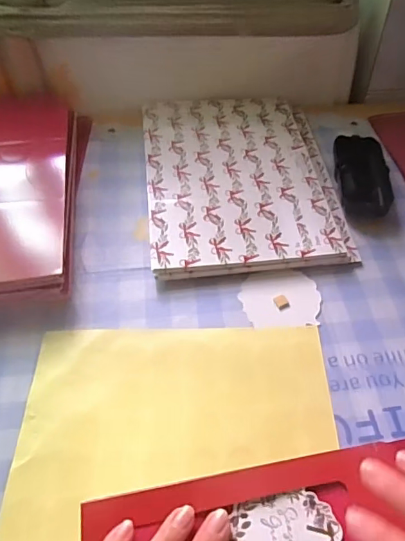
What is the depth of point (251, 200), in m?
0.49
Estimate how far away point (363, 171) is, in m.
0.48
